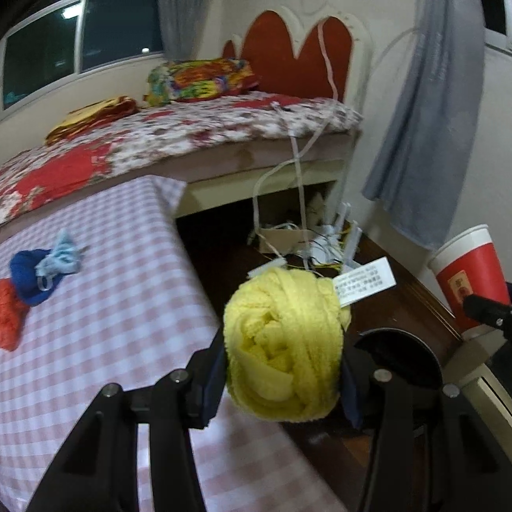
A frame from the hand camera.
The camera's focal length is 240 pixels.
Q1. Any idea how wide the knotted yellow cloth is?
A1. about 50 mm

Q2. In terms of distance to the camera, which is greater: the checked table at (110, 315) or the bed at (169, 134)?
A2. the bed

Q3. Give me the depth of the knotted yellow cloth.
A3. about 93 mm

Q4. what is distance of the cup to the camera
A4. about 142 mm

